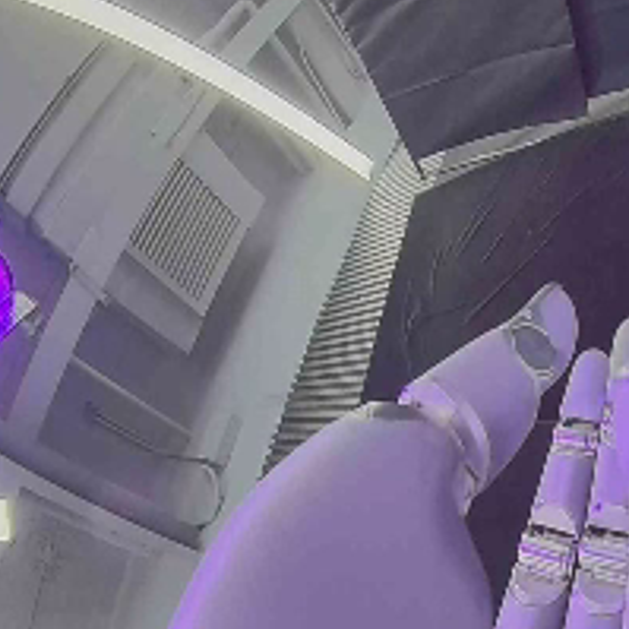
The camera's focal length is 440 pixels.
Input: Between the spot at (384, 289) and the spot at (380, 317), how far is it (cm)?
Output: 10 centimeters
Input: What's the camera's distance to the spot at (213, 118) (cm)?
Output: 214 centimeters
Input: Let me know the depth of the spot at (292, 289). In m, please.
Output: 2.04 meters
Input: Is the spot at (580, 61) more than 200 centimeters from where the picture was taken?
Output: no
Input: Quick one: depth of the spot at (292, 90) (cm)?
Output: 252 centimeters
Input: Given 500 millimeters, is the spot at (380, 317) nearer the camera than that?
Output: no
